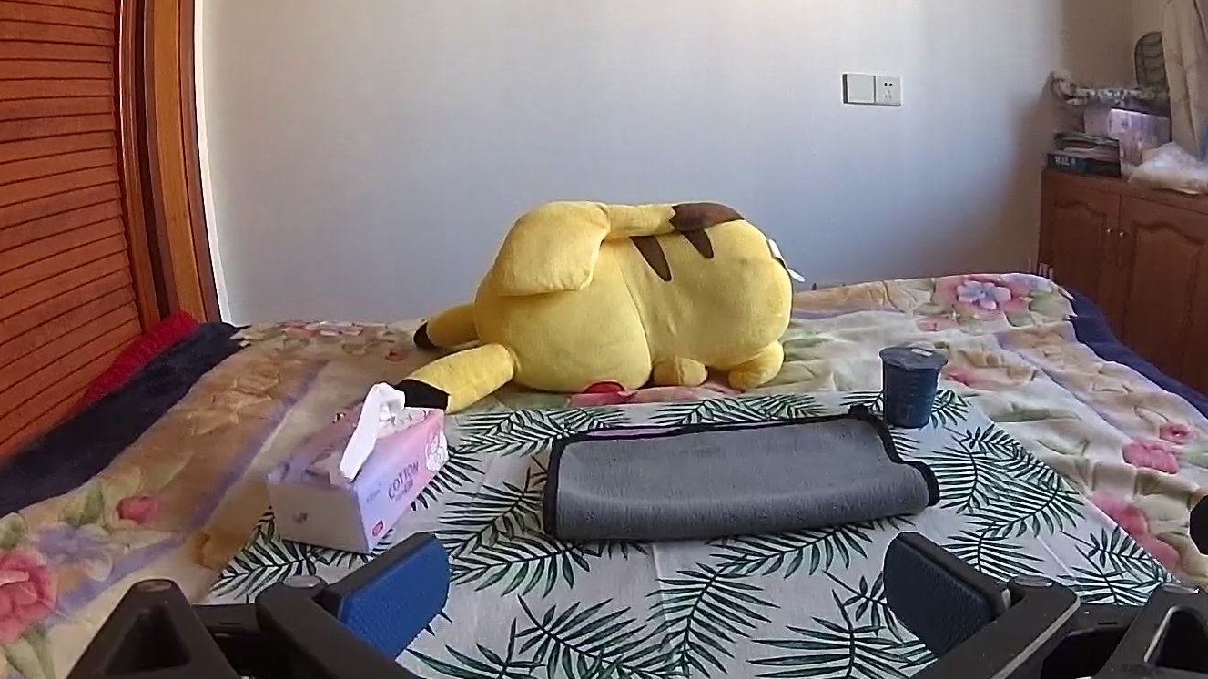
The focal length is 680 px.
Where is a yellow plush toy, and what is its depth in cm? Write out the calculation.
Position in the image: (638, 321)
Edge pixels: (595, 202), (609, 386)
Apparent span = √((609 - 595)² + (386 - 202)²) = 185 px
Actual span ≈ 22.1 cm
Depth = focal length · actual span / apparent span = 680 · 22.1 / 185 = 81.2 cm
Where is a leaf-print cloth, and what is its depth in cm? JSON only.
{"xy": [665, 608], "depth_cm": 39.7}
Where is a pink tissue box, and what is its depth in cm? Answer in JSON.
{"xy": [360, 485], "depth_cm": 43.4}
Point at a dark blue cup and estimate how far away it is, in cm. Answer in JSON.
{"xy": [911, 385], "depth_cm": 62.5}
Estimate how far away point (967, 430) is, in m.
0.626
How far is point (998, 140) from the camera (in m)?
1.753
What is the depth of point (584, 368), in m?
0.764
